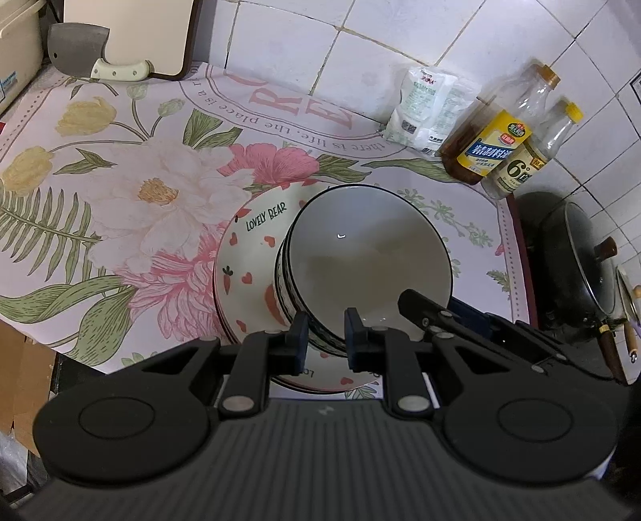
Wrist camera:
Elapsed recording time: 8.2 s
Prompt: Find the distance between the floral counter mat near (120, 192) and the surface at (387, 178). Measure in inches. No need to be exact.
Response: About 14 inches

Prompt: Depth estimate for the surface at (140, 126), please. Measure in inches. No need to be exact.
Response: About 13 inches

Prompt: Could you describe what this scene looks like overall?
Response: A kitchen counter covered with a flower-patterned mat holds a stack of bowls and plates, with two bottles and a white packet near a white tiled wall. A cleaver and a cutting board are at the top left, and a dark pan is on the right. A black two-fingered gripper reaches in from the bottom.

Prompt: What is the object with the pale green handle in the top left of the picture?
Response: A cleaver

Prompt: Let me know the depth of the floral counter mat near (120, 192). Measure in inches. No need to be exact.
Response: About 11 inches

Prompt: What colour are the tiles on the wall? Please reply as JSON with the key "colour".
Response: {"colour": "white"}

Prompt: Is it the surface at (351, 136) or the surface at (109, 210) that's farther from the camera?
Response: The surface at (351, 136)

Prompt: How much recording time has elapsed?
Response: 8.2 s

